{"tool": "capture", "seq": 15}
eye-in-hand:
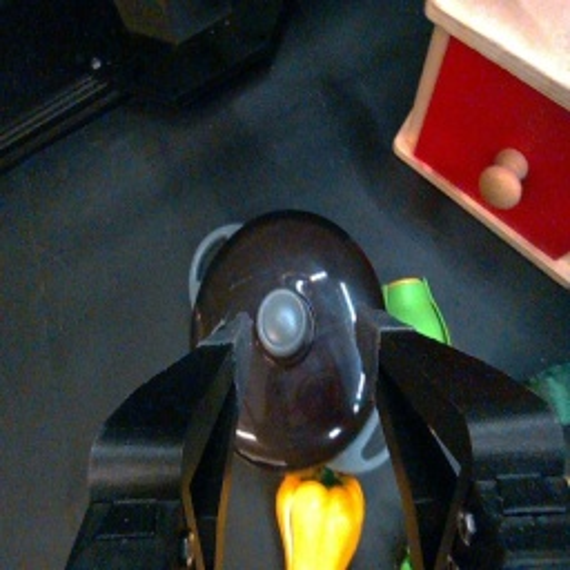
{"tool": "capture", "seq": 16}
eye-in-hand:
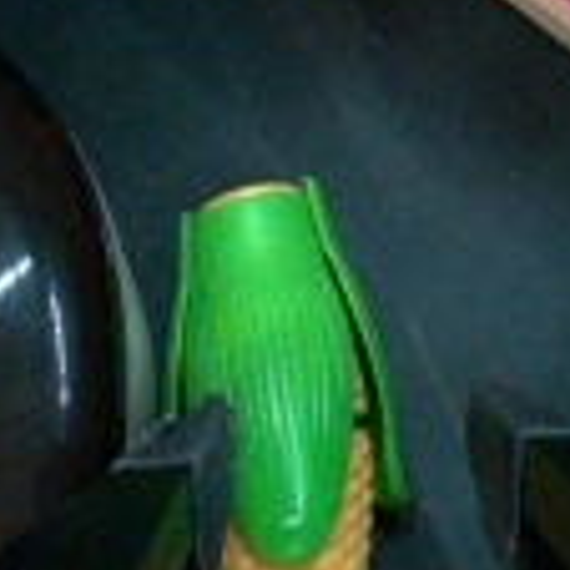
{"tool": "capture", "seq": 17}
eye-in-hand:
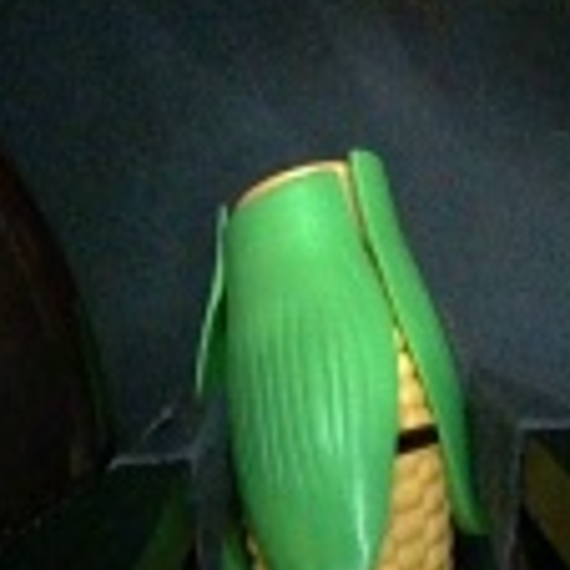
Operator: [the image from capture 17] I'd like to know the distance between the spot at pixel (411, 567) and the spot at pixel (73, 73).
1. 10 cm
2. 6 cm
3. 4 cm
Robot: 1
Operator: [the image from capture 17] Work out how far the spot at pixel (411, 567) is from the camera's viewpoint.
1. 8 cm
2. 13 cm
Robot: 2
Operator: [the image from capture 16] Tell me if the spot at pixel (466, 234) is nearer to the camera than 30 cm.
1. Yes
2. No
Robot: 1
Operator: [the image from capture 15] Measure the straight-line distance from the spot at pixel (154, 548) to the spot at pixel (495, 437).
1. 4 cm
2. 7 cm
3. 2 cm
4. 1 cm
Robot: 2
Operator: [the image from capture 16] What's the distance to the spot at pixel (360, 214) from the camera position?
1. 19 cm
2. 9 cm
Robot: 1
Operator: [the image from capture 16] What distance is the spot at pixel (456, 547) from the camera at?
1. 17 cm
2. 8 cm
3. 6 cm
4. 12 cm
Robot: 1
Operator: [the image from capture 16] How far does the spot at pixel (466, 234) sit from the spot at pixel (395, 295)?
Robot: 2 cm.
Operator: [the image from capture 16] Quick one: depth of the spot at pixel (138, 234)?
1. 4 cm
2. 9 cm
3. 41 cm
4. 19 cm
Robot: 4
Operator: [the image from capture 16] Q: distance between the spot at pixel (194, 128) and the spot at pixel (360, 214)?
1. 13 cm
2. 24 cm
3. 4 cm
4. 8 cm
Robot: 3
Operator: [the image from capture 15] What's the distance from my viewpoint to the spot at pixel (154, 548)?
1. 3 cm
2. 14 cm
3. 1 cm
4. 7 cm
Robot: 4
